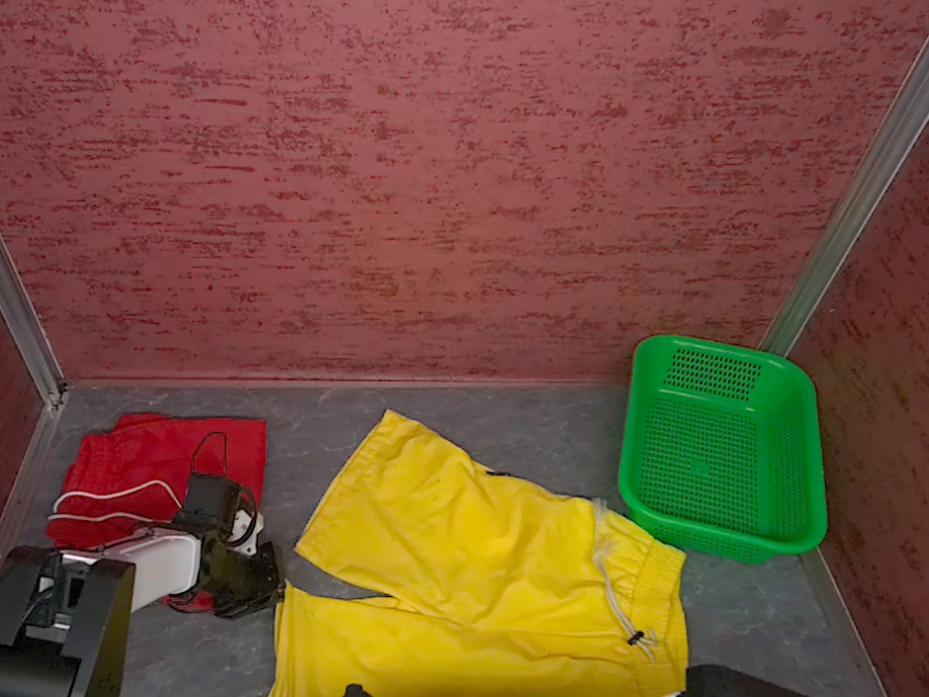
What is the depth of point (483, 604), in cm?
96.1
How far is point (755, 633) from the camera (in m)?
0.962
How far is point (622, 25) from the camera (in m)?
0.832
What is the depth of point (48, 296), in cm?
113.9
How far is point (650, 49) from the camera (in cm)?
84.6
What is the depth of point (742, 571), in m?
1.013
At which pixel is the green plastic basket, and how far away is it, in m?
(722, 456), 1.137 m
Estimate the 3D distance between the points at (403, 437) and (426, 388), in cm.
14.1
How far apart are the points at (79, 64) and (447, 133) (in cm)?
45.1
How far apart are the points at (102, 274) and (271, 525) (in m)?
0.457
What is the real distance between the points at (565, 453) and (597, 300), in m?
0.242
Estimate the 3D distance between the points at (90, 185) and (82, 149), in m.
0.051
